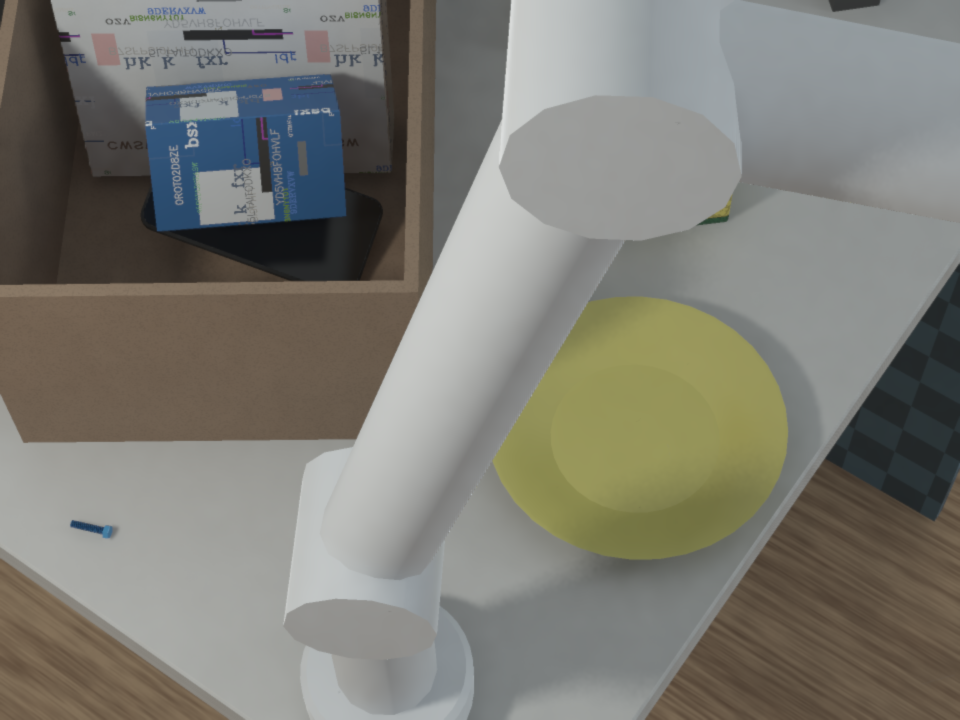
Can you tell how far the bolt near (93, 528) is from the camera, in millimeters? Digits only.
1152
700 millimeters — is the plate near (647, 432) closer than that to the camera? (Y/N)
N.
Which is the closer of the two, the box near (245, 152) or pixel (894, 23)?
box near (245, 152)
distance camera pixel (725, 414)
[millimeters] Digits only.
1184
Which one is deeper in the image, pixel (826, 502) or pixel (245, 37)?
pixel (826, 502)
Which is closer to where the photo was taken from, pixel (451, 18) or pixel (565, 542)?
pixel (565, 542)
